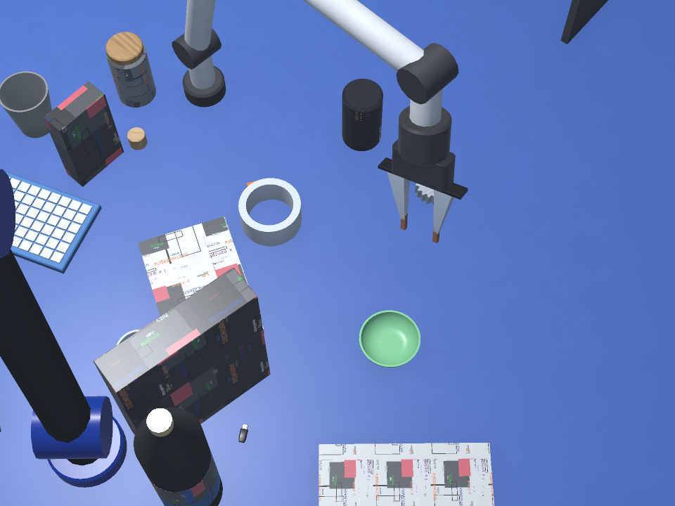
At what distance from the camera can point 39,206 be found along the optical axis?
68.17 inches

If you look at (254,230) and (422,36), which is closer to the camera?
(254,230)

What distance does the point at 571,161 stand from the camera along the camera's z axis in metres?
1.788

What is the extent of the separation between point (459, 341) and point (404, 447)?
201 millimetres

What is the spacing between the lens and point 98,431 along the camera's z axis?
4.665 feet

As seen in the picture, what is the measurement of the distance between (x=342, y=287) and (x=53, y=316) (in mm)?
454

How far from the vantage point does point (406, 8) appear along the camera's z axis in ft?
6.378

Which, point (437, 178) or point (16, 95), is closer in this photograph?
point (437, 178)

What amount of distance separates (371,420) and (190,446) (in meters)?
0.362

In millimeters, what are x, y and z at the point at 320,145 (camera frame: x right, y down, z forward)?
(-28, -182, 1804)

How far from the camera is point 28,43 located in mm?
1910

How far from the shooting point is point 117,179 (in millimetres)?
1775

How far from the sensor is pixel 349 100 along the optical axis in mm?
1698

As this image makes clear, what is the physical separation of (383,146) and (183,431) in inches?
27.68

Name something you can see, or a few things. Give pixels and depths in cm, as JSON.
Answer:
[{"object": "bottle", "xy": [178, 458], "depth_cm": 129.2}, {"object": "jar", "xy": [131, 69], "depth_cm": 174.5}]

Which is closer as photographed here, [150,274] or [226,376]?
[226,376]

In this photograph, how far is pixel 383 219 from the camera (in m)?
1.737

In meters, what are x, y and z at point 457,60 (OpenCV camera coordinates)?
(0.213, -0.343, 1.888)
